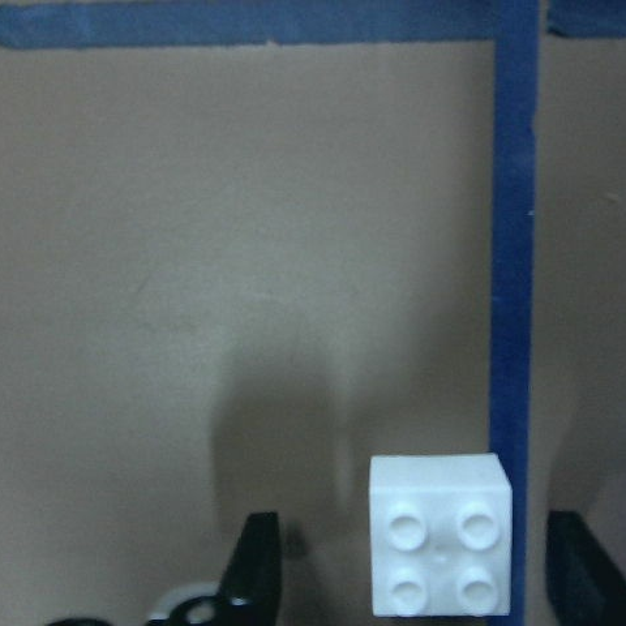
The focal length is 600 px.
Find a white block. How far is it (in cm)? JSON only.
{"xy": [441, 509], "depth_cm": 14.2}
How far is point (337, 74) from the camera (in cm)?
14.3
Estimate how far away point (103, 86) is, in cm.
14.3
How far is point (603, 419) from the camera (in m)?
0.157
